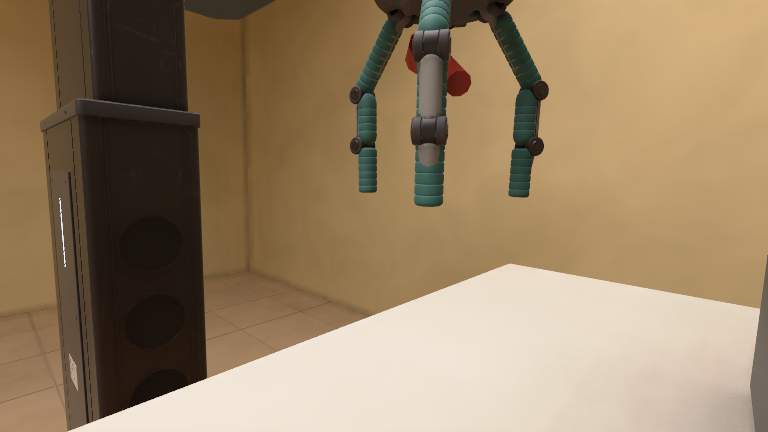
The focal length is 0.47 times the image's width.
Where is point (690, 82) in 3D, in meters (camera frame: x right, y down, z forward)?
(0.919, -0.400, 1.117)

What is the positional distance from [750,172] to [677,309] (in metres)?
1.325

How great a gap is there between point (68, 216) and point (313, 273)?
2.102m

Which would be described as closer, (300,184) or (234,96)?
(300,184)

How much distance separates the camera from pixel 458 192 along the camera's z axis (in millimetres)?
1682

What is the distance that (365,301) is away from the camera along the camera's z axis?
7.043 ft

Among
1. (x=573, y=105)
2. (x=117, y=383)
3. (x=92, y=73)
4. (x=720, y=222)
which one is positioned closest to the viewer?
(x=92, y=73)

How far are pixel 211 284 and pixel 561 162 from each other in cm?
238.6

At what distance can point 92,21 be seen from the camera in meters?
0.354

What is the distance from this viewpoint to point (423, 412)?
0.064 meters

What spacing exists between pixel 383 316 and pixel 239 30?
326.0 centimetres

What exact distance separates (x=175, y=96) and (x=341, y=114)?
182.0cm

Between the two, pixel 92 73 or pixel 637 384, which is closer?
pixel 637 384

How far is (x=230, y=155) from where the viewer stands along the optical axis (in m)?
2.857

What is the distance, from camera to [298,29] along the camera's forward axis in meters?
2.395

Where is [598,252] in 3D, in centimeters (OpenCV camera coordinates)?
(75.8, 12.9, 131.6)

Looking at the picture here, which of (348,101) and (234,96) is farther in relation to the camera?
(234,96)

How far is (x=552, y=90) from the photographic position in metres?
1.382

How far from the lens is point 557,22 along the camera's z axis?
4.443 ft

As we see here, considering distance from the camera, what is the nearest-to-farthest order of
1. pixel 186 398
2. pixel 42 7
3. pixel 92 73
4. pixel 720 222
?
pixel 186 398 → pixel 92 73 → pixel 720 222 → pixel 42 7

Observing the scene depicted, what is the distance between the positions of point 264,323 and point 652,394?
83.24 inches

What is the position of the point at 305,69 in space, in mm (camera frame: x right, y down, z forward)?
(-500, -934, 2374)

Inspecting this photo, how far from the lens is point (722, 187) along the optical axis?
1.085m
